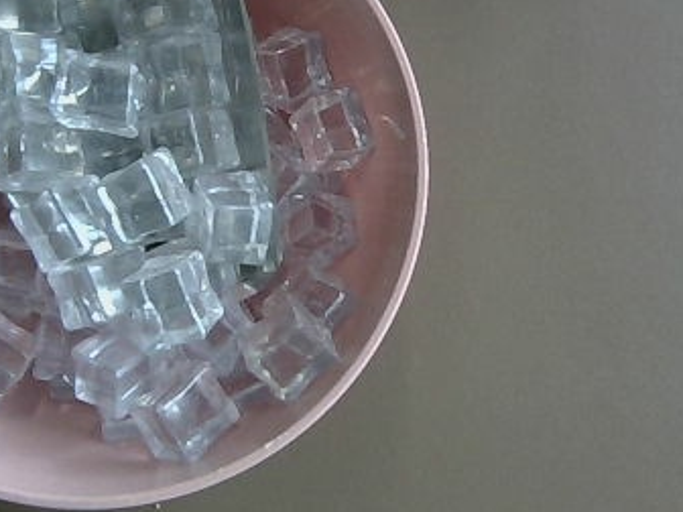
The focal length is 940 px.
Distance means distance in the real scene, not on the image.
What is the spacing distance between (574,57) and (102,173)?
0.207 meters

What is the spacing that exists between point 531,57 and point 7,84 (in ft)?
0.693

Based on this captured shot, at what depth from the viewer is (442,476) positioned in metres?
0.377

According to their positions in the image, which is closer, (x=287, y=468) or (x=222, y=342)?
(x=222, y=342)

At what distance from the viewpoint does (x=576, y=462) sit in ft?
1.250

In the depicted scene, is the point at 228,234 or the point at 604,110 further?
the point at 604,110

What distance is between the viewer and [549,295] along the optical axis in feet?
1.260

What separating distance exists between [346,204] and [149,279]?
84 mm

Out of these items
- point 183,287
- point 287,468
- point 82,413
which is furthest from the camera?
point 287,468

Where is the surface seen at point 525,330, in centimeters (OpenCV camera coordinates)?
(7.4, 3.0, 38.2)

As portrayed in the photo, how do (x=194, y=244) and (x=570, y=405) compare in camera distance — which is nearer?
(x=194, y=244)

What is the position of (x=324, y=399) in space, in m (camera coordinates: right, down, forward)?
(-0.005, 0.042, 0.281)

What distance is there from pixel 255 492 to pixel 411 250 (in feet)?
0.459

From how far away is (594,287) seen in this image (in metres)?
0.385

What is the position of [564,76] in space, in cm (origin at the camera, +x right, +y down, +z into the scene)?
(9.3, -7.5, 38.9)

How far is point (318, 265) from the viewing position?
1.092 feet

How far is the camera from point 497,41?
38.8 cm

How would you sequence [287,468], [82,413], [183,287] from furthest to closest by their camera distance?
[287,468] → [82,413] → [183,287]

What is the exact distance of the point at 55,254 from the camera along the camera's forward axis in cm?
29.0

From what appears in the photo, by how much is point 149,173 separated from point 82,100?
0.105ft

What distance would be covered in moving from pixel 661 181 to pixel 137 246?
0.727 ft

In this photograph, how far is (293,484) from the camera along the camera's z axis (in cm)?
37.3

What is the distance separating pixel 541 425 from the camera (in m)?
0.381
